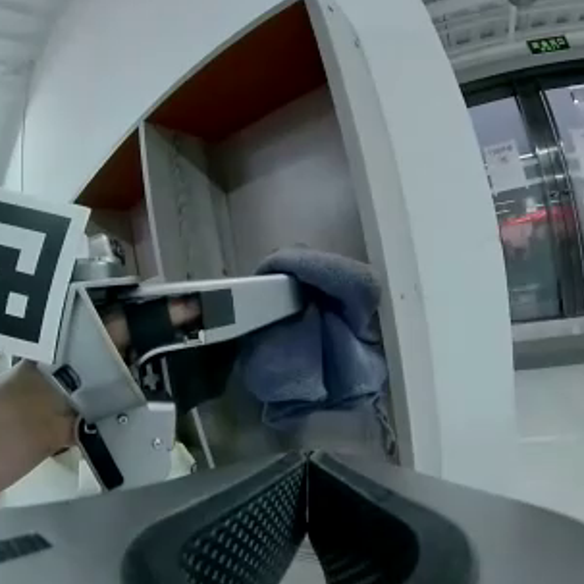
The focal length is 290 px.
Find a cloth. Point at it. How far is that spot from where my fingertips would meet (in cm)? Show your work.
Where the fingertips would meet: pixel (294, 450), depth ≈ 10.7 cm
Cloth: pixel (317, 361), depth ≈ 18.7 cm
Forward = object depth - fingertip depth = 18.7 - 10.7 = 8.0 cm
Right of the fingertips ≈ 1.0 cm
Down from the fingertips ≈ -2.2 cm
Straight-line distance = sqrt(forward^2 + right^2 + down^2) = sqrt(8.0^2 + 1.0^2 + (-2.2)^2) = 8.4 cm
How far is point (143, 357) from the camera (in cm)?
12.9
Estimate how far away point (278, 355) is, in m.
0.181
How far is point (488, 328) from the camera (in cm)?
27.9
